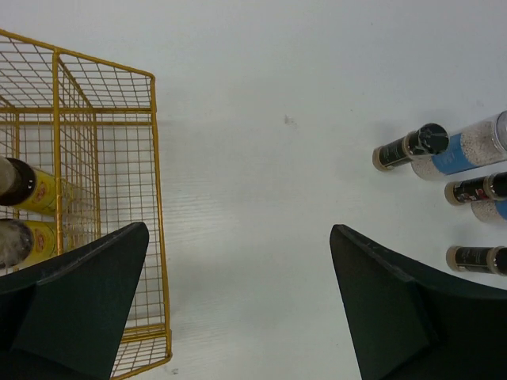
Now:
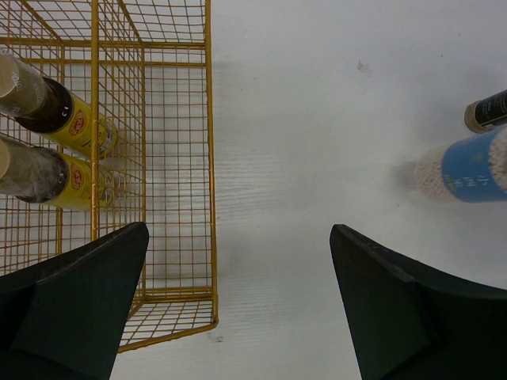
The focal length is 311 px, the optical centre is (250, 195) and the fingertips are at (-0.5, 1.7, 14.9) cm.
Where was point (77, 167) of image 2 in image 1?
[40, 232]
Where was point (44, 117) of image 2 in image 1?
[12, 192]
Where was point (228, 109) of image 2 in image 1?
[174, 161]
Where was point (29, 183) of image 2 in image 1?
[2, 255]
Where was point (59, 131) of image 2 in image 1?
[24, 202]
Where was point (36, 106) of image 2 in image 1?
[7, 187]
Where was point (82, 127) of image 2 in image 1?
[43, 195]
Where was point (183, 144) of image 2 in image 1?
[134, 197]
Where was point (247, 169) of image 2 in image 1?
[194, 213]
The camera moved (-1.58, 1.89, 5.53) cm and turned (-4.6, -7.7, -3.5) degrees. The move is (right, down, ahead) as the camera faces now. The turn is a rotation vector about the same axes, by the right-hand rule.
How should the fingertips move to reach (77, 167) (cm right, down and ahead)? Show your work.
Same point in image 1: (40, 232)
Lens distortion: small
Corrected for the turn = (40, 232) rotated by (4.6, 7.7, 3.5) degrees = (96, 194)
Parallax in y = 194 - 167 = 27 px
Pixels from centre = 194 - 195 = -1 px
Depth = (focal length * move down - pixels from centre * move ahead) / parallax = (311 * 1.89 - (-1) * 5.53) / 27 = (587.79 - (-5.53)) / 27 = 593.32 / 27 = 22.0 cm
Right of the camera ~ -12.4 cm
Down from the camera ~ -2.0 cm
From the fingertips = (right, down, depth) - fingertips = (-12.4, -2.0, 22.0) - (-0.5, 1.7, 14.9) = (-11.9, -3.7, 7.1) cm
If I closed now, would that point be between the fingertips? no
